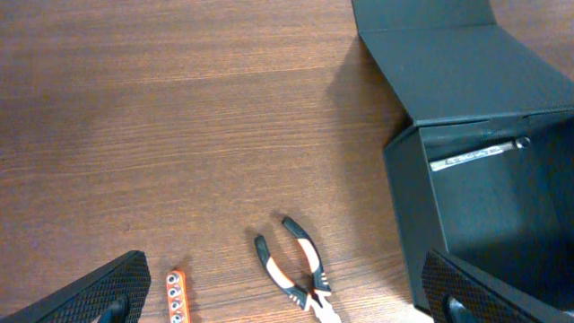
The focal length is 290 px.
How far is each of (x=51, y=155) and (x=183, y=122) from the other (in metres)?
0.154

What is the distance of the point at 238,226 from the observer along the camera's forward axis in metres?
0.326

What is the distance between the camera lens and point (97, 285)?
70 millimetres

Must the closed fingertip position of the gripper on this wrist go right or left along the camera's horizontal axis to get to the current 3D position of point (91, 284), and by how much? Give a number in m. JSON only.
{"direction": "left", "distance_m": 0.046}

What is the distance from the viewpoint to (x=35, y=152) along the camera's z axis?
13.13 inches

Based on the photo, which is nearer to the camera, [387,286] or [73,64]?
[387,286]

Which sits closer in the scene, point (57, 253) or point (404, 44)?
point (57, 253)

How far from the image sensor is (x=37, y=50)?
0.365 metres

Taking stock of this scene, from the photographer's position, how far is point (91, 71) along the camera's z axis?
1.187 feet

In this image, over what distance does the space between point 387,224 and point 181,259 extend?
9.20 inches

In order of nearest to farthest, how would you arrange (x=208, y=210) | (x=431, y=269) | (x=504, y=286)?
(x=504, y=286) → (x=431, y=269) → (x=208, y=210)

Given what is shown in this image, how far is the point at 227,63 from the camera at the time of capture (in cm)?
37.4

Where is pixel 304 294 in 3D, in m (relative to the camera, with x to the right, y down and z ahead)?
(0.017, 0.136, 0.297)

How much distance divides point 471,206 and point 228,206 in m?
0.286

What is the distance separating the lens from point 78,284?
0.069 meters

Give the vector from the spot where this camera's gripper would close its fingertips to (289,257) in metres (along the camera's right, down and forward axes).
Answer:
(0.002, 0.071, 0.226)

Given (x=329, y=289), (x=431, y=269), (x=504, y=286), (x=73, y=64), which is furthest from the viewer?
(x=73, y=64)

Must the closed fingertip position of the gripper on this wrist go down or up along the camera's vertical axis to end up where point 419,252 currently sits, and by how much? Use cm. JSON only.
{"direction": "down", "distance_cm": 5.8}

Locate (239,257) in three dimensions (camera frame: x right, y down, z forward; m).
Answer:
(-0.053, 0.104, 0.318)

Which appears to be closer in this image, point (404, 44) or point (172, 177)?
point (172, 177)

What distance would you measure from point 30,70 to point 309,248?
15.85 inches

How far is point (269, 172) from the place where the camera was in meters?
0.342

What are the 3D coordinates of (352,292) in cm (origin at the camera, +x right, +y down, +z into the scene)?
(7.1, 14.1, 31.6)

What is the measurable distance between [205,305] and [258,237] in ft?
0.294

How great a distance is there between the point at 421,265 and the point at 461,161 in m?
0.142

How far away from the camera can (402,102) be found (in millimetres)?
299

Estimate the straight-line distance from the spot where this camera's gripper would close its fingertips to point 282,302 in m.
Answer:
0.244
